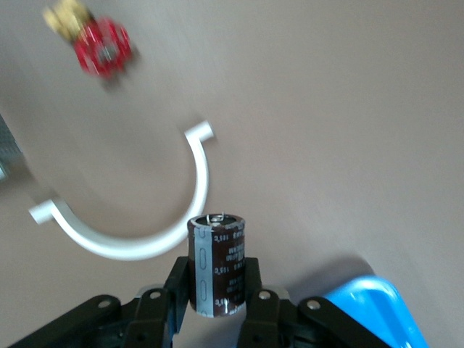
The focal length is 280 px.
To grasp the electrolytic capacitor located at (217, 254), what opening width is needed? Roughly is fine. 3 centimetres, roughly.
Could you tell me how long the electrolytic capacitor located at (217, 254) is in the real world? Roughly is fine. Probably 5 centimetres.
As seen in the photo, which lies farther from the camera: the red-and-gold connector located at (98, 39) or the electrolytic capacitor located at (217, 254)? The red-and-gold connector, I'd say.
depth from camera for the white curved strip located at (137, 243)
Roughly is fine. Maybe 30 centimetres.
